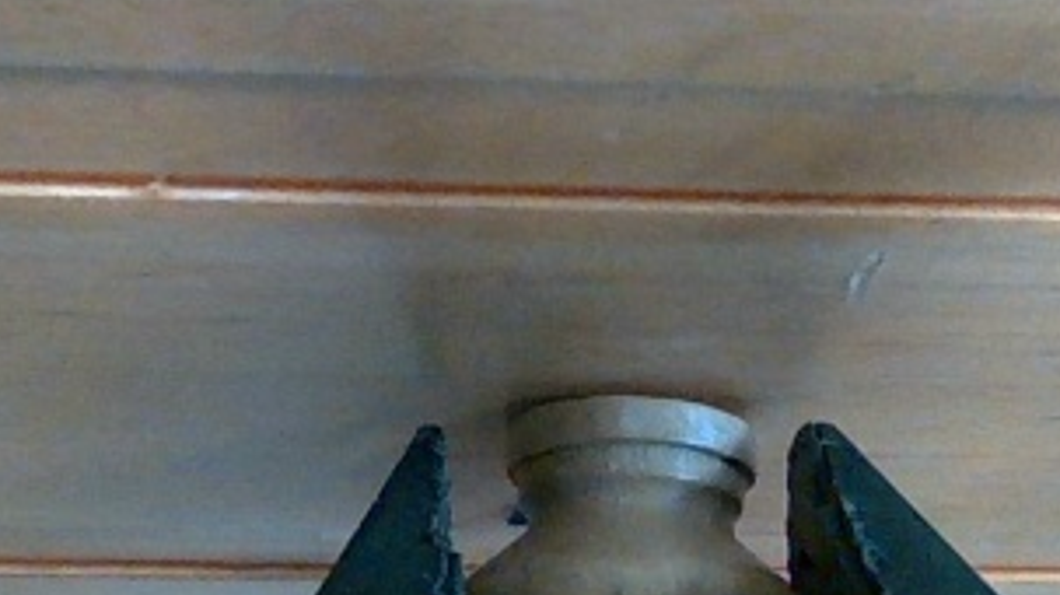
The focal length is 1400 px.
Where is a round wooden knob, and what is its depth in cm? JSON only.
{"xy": [634, 589], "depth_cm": 8.7}
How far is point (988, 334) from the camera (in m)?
0.088
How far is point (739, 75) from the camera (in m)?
0.065
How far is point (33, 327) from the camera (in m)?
0.083
